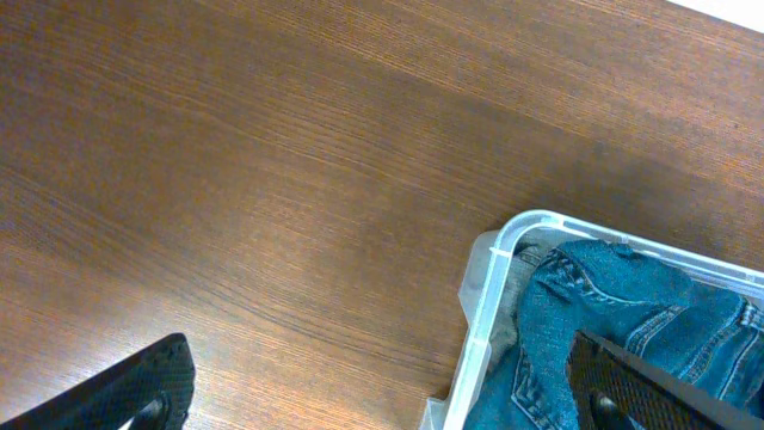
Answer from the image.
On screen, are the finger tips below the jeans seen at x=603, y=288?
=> yes
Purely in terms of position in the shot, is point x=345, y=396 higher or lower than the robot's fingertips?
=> lower
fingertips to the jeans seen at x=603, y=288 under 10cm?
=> no
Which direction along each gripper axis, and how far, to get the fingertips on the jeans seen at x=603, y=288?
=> right 13.7cm / down 7.4cm / forward 12.5cm
